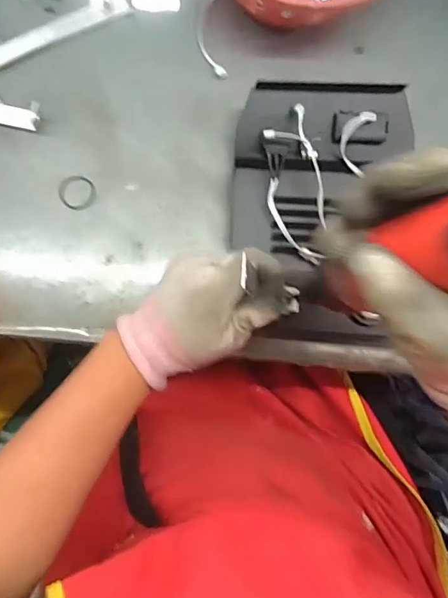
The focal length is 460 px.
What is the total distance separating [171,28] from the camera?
413 mm

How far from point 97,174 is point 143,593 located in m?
0.30

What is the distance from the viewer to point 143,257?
1.285ft

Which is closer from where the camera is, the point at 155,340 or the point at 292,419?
the point at 155,340

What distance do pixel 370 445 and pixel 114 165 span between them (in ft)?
1.17

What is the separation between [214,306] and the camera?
0.31 meters

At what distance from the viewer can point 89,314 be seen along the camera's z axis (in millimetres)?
381

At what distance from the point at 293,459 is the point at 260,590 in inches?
7.58

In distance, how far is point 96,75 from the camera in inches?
15.44

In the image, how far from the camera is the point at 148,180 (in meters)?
0.40

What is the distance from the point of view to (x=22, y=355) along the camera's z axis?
101.2 centimetres

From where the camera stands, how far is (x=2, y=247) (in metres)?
0.36

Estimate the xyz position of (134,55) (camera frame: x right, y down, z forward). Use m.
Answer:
(-0.087, -0.234, 0.401)

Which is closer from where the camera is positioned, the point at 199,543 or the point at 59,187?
the point at 199,543

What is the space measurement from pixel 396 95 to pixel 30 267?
340 mm

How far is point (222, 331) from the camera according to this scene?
1.049ft

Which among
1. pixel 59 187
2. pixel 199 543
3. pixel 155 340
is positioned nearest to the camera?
pixel 199 543

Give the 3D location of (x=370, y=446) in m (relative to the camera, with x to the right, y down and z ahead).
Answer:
(0.129, 0.131, 0.488)

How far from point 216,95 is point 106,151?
115 millimetres

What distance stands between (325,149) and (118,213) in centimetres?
18.6

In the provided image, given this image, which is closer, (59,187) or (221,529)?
(221,529)

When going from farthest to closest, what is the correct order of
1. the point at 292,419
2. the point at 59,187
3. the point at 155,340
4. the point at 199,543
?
the point at 292,419 > the point at 59,187 > the point at 155,340 > the point at 199,543

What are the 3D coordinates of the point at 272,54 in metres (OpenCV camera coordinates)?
(0.045, -0.246, 0.443)
